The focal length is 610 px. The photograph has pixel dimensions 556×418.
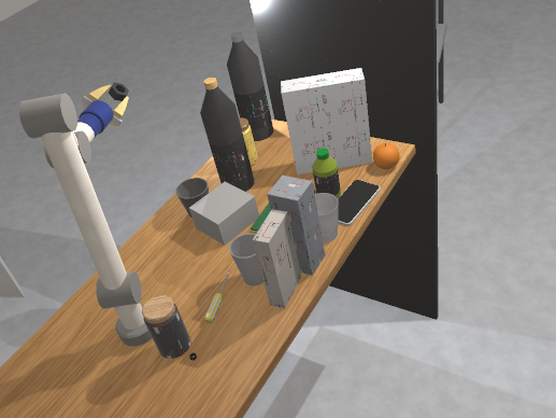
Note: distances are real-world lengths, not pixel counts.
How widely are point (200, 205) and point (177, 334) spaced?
38.3 centimetres

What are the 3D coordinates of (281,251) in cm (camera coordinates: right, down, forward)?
(0.7, 8.4, 121.3)

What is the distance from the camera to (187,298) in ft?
4.41

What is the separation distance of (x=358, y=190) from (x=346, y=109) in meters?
0.20

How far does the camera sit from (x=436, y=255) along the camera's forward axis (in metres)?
2.04

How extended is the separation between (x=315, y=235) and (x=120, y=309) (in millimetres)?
426

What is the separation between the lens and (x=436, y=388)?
203.8 centimetres

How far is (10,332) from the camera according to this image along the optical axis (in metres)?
2.58

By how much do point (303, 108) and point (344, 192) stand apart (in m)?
0.23

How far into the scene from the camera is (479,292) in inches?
90.92

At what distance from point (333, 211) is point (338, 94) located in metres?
0.31

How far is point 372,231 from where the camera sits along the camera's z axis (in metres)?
2.12

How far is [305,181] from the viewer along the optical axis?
123.7 centimetres

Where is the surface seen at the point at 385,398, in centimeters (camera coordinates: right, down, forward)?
(36.1, 63.4, 204.5)

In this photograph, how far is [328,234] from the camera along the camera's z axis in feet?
4.54

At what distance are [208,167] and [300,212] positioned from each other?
0.57 m

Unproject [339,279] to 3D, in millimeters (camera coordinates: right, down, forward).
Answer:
(242, 278, 2404)

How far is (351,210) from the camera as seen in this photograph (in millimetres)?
1459
